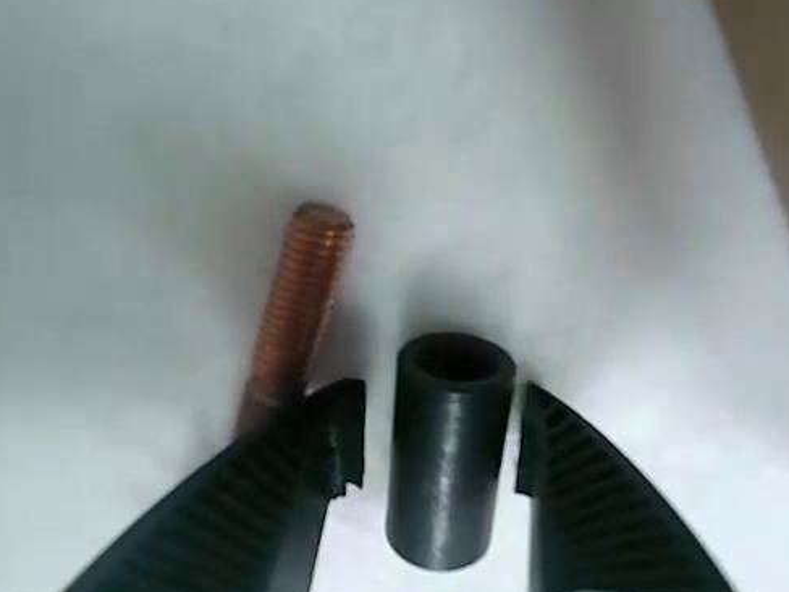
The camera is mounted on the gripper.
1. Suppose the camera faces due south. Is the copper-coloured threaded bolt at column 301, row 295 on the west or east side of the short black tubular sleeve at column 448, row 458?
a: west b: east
b
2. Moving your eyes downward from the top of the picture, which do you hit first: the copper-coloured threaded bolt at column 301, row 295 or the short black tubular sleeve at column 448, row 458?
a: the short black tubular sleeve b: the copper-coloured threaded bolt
b
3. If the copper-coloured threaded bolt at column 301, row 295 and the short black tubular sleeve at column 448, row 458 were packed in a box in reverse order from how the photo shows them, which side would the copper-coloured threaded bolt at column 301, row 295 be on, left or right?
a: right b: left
a
